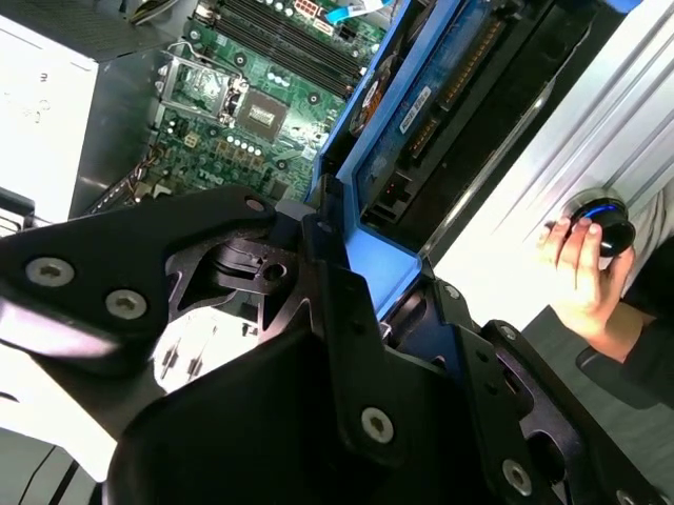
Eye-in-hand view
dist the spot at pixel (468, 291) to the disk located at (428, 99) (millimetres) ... 444
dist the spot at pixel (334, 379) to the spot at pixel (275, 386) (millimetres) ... 10
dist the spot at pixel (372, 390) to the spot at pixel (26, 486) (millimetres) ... 1514
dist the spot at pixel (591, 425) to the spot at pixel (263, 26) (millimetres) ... 373
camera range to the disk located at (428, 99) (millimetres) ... 129
